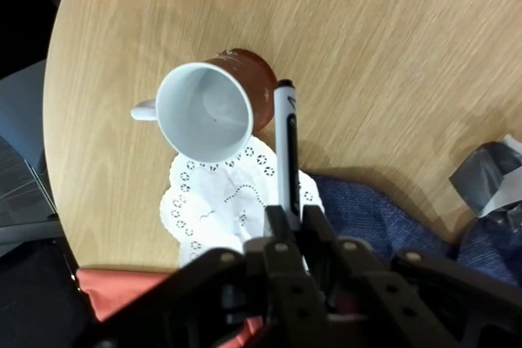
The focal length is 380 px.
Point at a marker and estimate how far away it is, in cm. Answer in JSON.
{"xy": [285, 91], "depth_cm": 17.5}
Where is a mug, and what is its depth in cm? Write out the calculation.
Pixel: (211, 107)
Edges: (171, 144), (259, 56)
Size in pixels = √((259 − 171)² + (144 − 56)²) = 124 px
True size ≈ 12.4 cm
Distance from the camera = focal length × true size / size in pixels = 380 × 12.4 / 124 = 38.0 cm
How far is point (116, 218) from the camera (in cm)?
56.1
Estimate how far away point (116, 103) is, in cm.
47.8
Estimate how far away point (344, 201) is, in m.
0.41
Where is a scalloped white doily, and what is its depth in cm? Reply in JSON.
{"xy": [218, 195], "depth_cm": 45.7}
